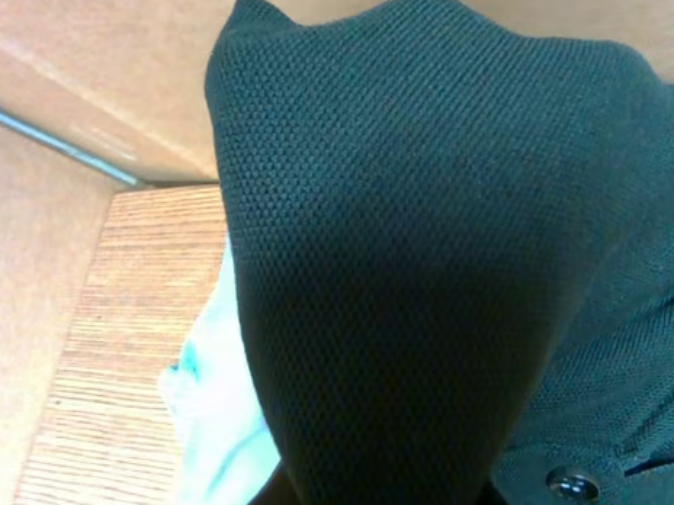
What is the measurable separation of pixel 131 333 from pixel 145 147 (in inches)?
5.28

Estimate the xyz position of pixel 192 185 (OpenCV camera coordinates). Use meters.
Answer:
(-0.115, -0.054, 0.395)

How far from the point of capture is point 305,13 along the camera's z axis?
202mm

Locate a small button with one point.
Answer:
[573,479]

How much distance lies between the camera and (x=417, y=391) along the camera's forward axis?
64mm

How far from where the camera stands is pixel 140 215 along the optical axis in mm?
401

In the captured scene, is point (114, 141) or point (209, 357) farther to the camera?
point (114, 141)

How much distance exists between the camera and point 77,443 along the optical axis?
0.344 meters

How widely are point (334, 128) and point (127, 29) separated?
0.663 feet

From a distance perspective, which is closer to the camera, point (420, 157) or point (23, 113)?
point (420, 157)

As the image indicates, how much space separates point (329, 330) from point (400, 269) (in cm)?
1.3

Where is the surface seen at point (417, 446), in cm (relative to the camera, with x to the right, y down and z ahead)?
(1.1, 2.6, 6.2)

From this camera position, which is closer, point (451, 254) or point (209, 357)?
point (451, 254)

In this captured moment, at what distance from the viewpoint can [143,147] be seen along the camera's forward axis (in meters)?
0.347

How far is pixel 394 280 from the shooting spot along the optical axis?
0.066 m

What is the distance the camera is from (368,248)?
6.7cm

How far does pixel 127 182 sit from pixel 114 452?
0.219m

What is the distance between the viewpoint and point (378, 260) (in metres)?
0.067
